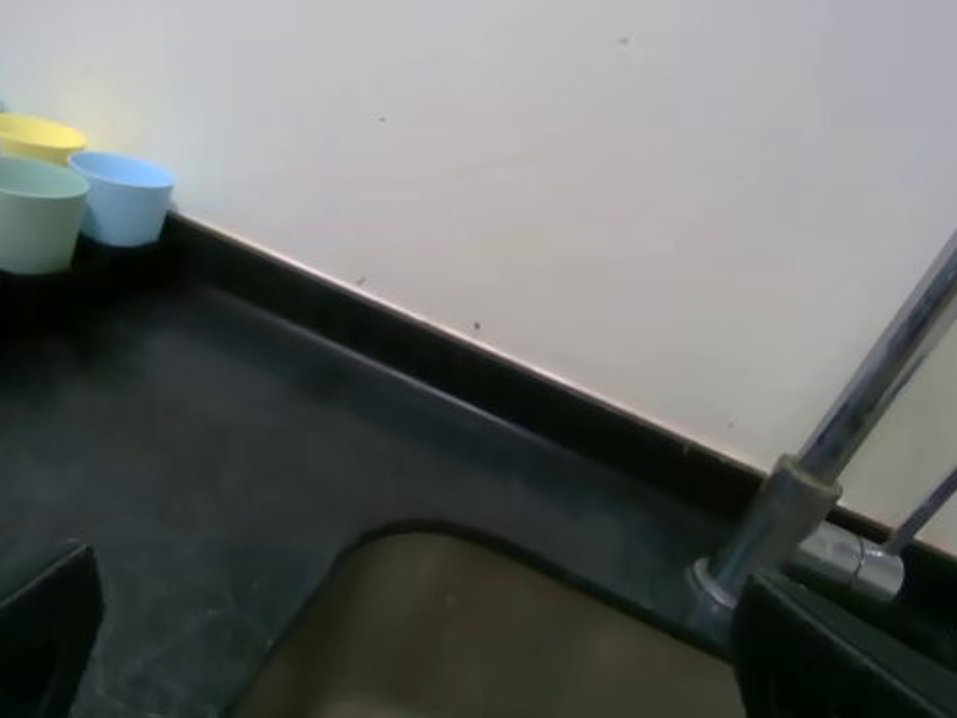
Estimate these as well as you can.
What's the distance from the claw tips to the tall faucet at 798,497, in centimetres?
Roughly 36.3 cm.

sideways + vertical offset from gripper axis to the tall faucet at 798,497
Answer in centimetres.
21.9 cm to the right; 17.2 cm down.

